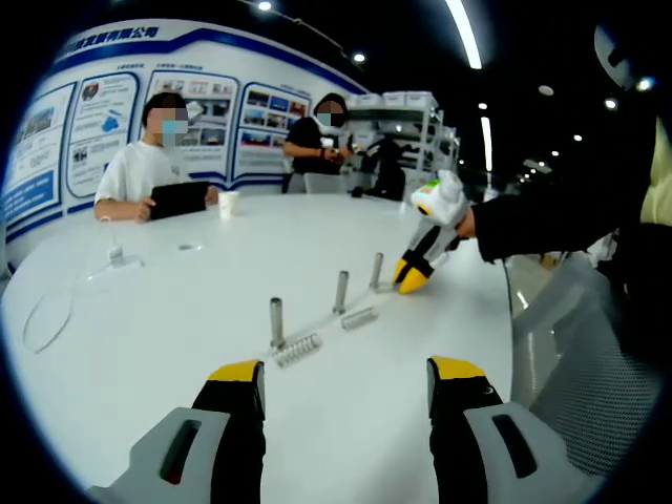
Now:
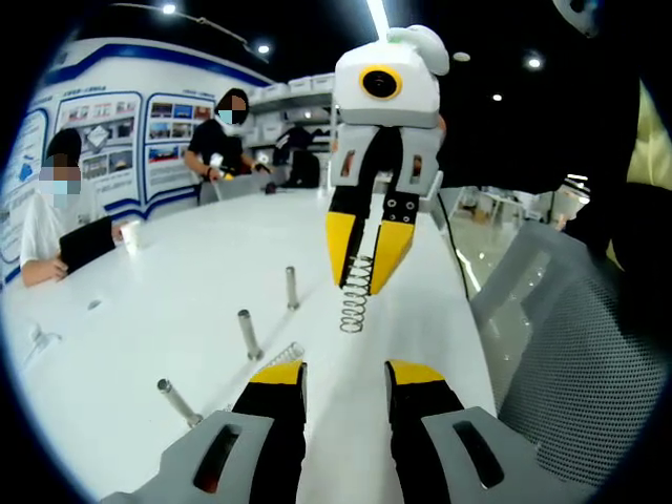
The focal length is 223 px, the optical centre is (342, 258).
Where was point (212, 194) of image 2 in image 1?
[301, 186]
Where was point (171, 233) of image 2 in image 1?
[264, 210]
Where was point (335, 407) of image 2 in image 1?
[394, 357]
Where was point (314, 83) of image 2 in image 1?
[407, 99]
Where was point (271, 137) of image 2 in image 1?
[362, 144]
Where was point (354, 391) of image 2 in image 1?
[410, 350]
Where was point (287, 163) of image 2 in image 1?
[374, 172]
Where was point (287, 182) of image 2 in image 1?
[371, 190]
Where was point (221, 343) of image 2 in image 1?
[312, 296]
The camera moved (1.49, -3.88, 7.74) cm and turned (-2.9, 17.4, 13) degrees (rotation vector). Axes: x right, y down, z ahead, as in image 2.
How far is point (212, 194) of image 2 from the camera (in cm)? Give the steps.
In image 1: (301, 186)
Lens distortion: too large to triangulate
Depth ≈ 126.0 cm
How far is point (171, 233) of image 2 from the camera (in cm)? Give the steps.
In image 1: (264, 210)
Lens distortion: too large to triangulate
Depth ≈ 58.0 cm
